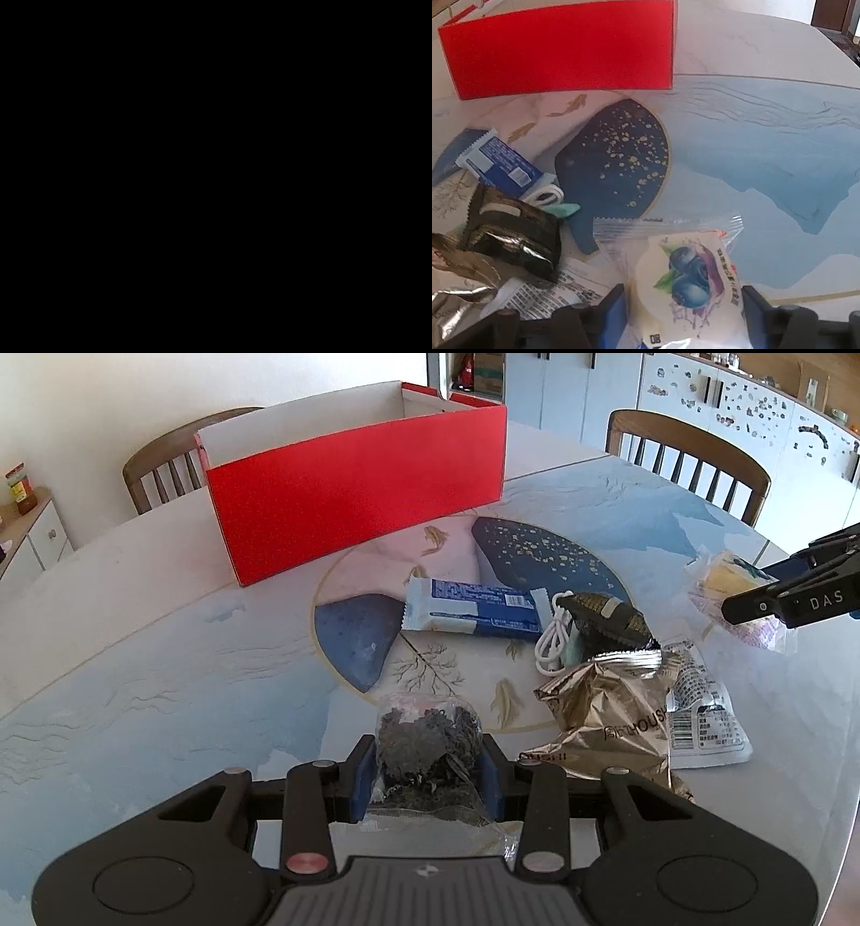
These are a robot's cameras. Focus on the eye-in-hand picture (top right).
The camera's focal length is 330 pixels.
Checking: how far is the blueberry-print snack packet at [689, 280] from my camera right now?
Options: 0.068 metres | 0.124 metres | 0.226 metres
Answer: 0.124 metres
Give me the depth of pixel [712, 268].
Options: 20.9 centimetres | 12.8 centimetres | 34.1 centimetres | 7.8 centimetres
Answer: 12.8 centimetres
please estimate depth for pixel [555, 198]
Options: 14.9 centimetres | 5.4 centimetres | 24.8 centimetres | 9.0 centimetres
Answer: 24.8 centimetres
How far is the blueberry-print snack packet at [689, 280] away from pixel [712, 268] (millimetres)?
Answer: 11 millimetres
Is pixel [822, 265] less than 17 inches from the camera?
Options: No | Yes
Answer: Yes
